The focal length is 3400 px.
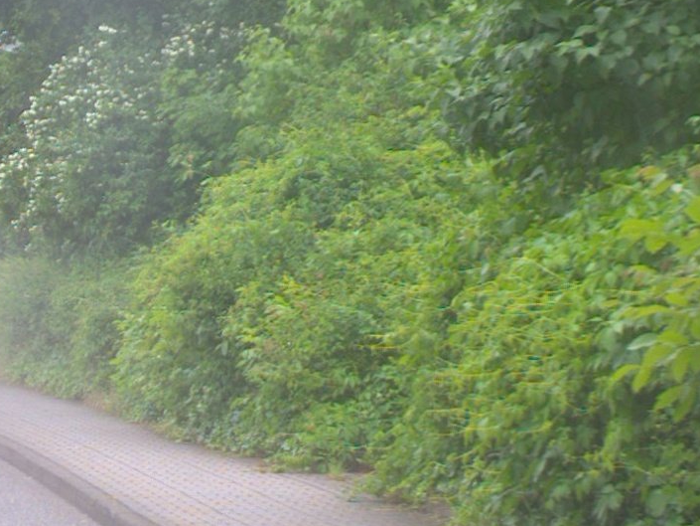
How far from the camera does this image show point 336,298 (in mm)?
24633

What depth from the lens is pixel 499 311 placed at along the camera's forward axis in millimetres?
17857

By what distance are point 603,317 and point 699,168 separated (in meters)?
1.01

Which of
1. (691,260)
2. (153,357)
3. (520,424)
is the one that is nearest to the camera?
(691,260)

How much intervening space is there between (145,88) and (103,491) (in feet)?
59.0

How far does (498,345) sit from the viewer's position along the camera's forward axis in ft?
59.1

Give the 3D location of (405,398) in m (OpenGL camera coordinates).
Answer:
(0.38, -0.93, -23.73)

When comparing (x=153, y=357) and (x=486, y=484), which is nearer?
(x=486, y=484)

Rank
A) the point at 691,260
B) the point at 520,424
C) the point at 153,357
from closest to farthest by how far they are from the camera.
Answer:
the point at 691,260
the point at 520,424
the point at 153,357

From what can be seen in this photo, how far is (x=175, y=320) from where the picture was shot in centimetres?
3032

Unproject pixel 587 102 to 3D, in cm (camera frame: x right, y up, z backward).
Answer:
(113, 76, -1638)

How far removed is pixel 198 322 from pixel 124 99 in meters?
11.4

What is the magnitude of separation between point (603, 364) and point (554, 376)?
0.75 metres

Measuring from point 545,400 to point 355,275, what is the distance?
368 inches

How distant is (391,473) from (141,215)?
59.9 feet

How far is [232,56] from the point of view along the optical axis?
3893 cm

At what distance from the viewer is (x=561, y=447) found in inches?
636

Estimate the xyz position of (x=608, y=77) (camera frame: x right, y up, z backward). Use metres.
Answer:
(1.18, 0.85, -15.80)

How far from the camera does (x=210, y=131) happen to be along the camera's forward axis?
1506 inches

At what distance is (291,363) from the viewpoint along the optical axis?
24172mm

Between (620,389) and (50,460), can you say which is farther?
(50,460)

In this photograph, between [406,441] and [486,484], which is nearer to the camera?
[486,484]

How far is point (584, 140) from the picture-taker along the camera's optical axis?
55.5 feet
